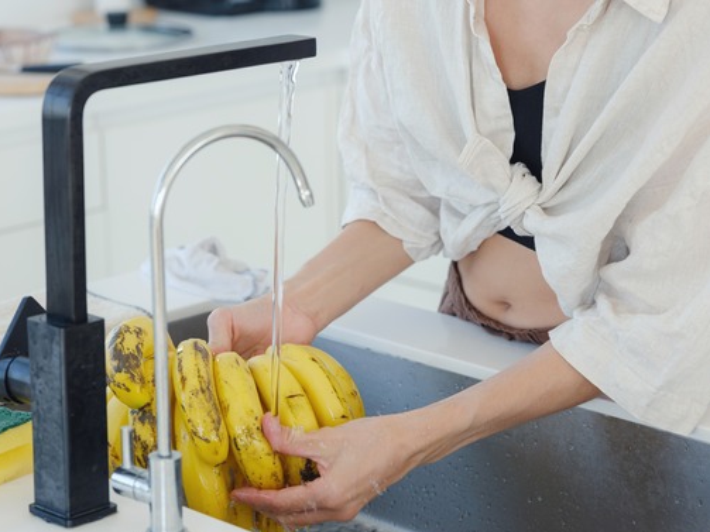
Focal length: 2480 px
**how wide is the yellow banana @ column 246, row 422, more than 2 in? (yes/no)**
no

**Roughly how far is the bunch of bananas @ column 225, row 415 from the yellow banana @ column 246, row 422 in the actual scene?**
2.0 cm

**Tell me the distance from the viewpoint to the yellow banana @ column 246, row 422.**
195.6 cm

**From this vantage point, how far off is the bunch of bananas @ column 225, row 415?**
196.5 cm

